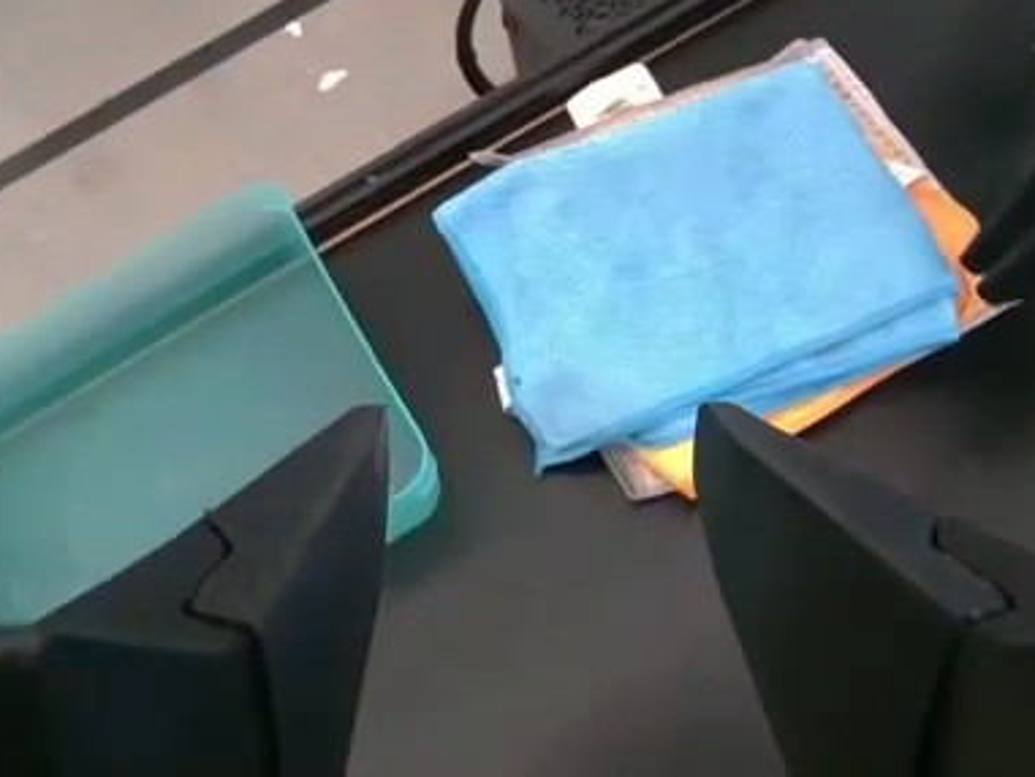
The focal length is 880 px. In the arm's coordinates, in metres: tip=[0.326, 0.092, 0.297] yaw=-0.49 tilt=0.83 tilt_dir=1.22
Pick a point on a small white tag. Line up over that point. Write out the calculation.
Small white tag: at (618, 93)
Where the gripper would land: (600, 659)
Offset right in the picture ~ 0.029 m
Offset up in the picture ~ 0.296 m
Picture right, in the arm's axes = (cos(yaw), sin(yaw)) = (cos(-0.49), sin(-0.49)) = (0.882, -0.471)
Picture up, in the arm's axes = (-sin(yaw), cos(yaw)) = (0.471, 0.882)
Move = offset right * picture right + offset up * picture up = 0.029 * (0.882, -0.471) + 0.296 * (0.471, 0.882) = (0.165, 0.247) m
New position = tip + move = (0.326, 0.092) + (0.165, 0.247) = (0.491, 0.339) m
Length of the move = sqrt(0.165**2 + 0.247**2) = 0.297 m
Lined up before the move (within 0.02 m)? 0.297 >= 0.02, so no
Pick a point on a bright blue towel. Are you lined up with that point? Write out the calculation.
Bright blue towel: at (704, 262)
Where the gripper would land: (600, 659)
Offset right in the picture ~ 0.060 m
Offset up in the picture ~ 0.166 m
Picture right, in the arm's axes = (cos(yaw), sin(yaw)) = (cos(-0.49), sin(-0.49)) = (0.882, -0.471)
Picture up, in the arm's axes = (-sin(yaw), cos(yaw)) = (0.471, 0.882)
Move = offset right * picture right + offset up * picture up = 0.060 * (0.882, -0.471) + 0.166 * (0.471, 0.882) = (0.131, 0.118) m
New position = tip + move = (0.326, 0.092) + (0.131, 0.118) = (0.457, 0.210) m
Length of the move = sqrt(0.131**2 + 0.118**2) = 0.176 m
Lined up (within 0.02 m)? 0.176 >= 0.02, so no
